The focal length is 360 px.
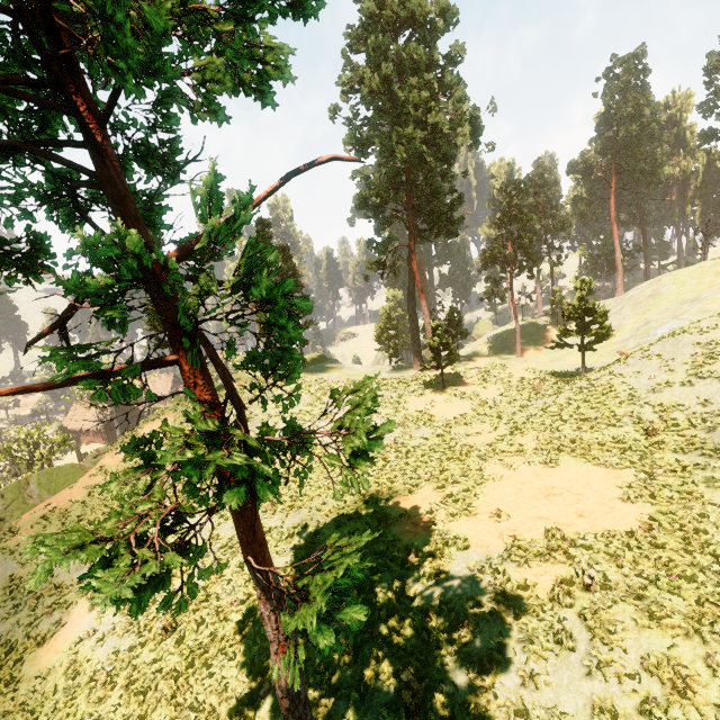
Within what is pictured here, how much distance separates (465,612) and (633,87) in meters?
76.0

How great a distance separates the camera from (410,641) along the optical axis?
10.4m

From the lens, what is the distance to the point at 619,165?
5881cm

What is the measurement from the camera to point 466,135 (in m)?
31.5

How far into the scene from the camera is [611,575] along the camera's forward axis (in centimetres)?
1004

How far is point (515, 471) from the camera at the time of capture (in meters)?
16.6

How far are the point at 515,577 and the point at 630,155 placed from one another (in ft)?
237

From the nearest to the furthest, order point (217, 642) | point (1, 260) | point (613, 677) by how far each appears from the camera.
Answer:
point (1, 260) < point (613, 677) < point (217, 642)

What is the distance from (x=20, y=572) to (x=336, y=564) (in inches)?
1038

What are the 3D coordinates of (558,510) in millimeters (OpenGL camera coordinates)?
(7524, -5691, -13641)

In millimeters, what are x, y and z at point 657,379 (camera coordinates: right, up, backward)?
(15498, -1025, -18750)

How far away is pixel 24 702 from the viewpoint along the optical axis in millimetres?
13500

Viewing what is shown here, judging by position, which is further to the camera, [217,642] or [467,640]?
[217,642]

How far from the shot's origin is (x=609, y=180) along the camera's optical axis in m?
62.8

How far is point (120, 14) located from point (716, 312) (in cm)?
4516

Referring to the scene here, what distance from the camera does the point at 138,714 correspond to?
11266 millimetres

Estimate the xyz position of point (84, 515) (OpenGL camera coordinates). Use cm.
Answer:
(-1681, -952, -2200)

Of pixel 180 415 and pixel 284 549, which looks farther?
pixel 180 415

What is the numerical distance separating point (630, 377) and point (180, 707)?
24.6 metres

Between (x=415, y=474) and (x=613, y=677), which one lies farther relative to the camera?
(x=415, y=474)

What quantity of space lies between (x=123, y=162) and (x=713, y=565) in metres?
16.9

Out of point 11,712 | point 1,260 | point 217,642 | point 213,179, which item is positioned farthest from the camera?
point 11,712

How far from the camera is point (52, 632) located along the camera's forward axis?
1588 centimetres
